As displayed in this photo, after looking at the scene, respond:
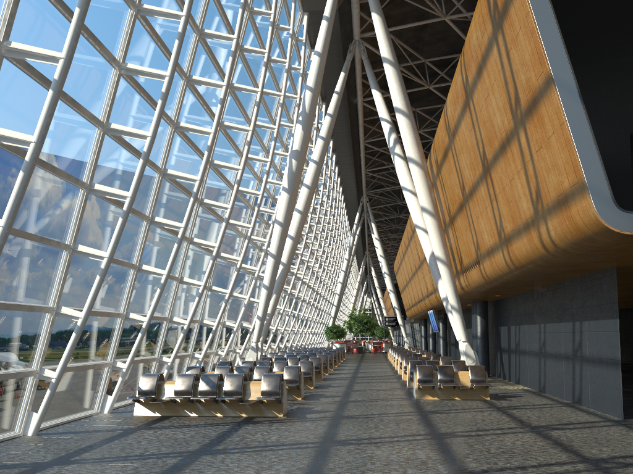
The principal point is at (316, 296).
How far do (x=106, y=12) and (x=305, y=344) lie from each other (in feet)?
128

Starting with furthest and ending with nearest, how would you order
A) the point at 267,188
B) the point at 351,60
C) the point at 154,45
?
the point at 351,60, the point at 267,188, the point at 154,45

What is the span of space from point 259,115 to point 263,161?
2.10 meters

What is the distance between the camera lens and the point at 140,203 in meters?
11.8

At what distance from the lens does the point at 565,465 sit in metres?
7.00

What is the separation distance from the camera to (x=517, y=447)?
8.12 meters

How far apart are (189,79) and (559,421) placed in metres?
10.7

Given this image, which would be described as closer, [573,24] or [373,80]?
[573,24]

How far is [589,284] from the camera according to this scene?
40.3 feet

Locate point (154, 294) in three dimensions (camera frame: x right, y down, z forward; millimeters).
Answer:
(-4057, -50, 13677)

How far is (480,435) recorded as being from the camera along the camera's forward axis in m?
9.13

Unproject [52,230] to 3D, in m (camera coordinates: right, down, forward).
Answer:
(-4.36, -1.08, 8.99)

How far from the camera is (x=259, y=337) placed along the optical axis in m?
19.5

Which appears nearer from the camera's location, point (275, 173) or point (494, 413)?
point (494, 413)

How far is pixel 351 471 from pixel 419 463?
3.24 ft

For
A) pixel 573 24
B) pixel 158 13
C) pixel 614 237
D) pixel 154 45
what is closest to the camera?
pixel 614 237

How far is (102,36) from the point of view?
9.07 metres

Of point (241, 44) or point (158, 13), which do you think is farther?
point (241, 44)

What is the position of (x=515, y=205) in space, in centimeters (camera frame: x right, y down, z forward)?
(393, -178, 1074)

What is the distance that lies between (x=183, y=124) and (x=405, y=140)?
823cm

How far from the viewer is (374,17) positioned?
17.5m

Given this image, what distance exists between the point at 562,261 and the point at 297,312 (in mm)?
24140

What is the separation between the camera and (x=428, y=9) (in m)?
23.6
